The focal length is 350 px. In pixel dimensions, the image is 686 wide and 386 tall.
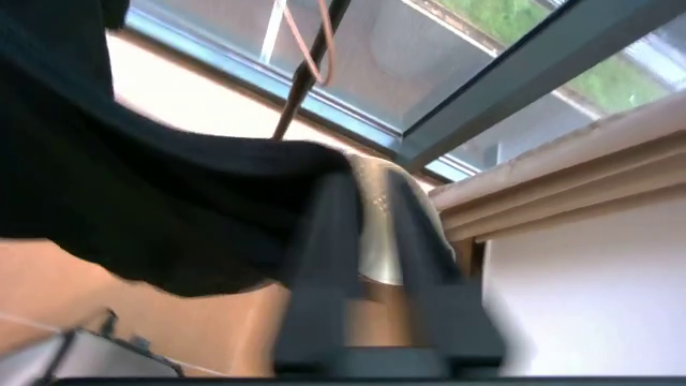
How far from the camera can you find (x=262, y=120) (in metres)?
1.086

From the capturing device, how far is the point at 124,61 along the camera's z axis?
3.240ft

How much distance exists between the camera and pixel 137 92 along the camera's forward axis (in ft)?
3.238

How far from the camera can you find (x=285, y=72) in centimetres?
112.3

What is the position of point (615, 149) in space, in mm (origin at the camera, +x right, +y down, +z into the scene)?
(506, -80, 640)

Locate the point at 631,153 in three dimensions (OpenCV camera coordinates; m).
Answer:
(0.524, -0.070, 0.626)

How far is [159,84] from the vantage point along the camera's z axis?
1.007 m

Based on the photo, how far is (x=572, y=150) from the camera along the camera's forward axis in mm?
705

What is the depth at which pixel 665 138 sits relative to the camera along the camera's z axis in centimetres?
58.1

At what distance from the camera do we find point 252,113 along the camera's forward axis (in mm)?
1076

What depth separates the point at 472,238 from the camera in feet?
3.937
